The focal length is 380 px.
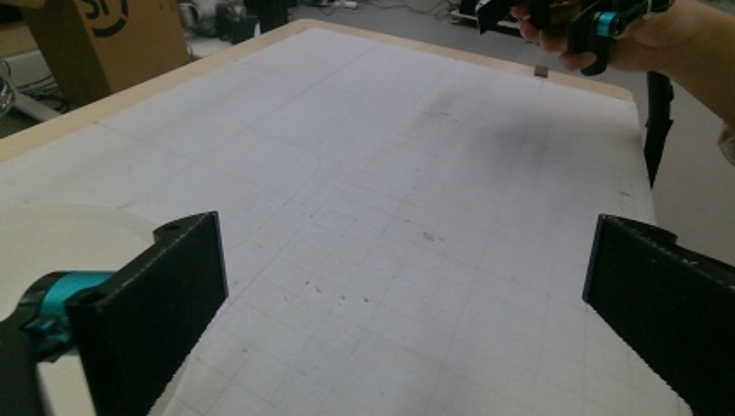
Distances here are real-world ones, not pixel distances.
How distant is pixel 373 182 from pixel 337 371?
169mm

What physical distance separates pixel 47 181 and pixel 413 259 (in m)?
0.293

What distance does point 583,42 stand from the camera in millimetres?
271

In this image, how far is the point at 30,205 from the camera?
27.4 cm

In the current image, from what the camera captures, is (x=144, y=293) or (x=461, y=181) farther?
(x=461, y=181)

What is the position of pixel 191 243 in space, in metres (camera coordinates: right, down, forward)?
(-0.037, 0.007, 0.079)

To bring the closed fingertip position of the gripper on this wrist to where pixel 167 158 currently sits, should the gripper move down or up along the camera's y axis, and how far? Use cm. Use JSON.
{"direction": "up", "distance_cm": 5.1}

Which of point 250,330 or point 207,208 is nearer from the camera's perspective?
point 250,330

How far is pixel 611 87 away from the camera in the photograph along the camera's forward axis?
1.841ft

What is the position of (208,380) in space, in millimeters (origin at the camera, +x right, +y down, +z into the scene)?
(-81, 88, 190)

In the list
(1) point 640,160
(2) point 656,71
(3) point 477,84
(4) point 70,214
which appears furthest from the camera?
(3) point 477,84

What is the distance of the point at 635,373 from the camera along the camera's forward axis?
211mm

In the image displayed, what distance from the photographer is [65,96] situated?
1641 millimetres

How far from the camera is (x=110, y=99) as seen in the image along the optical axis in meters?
0.406

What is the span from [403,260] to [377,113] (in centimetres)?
21.6

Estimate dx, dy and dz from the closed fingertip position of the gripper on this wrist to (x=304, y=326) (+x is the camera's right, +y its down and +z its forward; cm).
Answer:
(-4.6, 6.1, 10.4)

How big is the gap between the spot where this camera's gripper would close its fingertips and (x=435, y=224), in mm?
184

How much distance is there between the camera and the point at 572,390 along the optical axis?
20.1 cm

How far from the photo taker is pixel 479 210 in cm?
30.9

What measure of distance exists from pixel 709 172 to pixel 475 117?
2.043 metres

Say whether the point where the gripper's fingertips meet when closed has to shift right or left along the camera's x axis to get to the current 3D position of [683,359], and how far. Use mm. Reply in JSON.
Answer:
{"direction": "right", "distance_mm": 46}

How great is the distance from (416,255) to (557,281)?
98 millimetres

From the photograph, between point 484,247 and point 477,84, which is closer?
point 484,247

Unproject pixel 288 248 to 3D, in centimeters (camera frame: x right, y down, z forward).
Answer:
(-5.5, 2.8, 26.2)

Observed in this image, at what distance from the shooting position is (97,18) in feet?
4.569

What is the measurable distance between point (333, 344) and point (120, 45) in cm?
177.6

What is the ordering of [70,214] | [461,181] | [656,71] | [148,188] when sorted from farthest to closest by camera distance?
[656,71] > [461,181] > [148,188] > [70,214]
